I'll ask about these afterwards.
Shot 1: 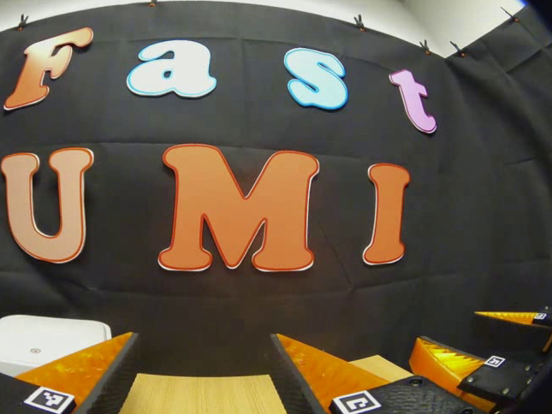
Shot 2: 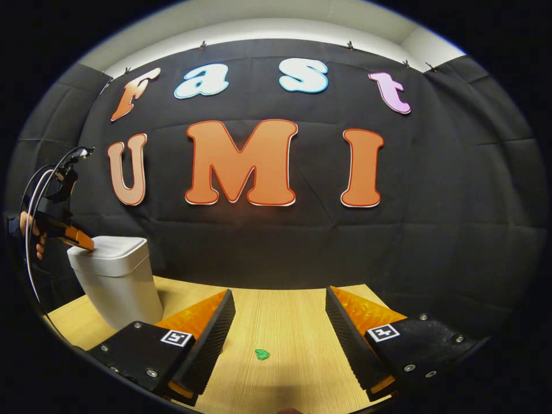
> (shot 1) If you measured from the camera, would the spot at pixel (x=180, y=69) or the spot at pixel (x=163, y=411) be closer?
the spot at pixel (x=163, y=411)
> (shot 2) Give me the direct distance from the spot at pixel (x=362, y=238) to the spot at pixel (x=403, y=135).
0.507 meters
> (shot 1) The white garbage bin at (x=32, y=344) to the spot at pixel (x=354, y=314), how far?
0.803 meters
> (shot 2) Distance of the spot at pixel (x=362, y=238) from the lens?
0.600 meters
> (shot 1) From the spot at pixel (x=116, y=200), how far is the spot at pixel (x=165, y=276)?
0.243 meters
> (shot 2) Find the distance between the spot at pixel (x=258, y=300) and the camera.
0.569 meters
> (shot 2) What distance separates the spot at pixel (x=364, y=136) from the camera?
0.545 meters
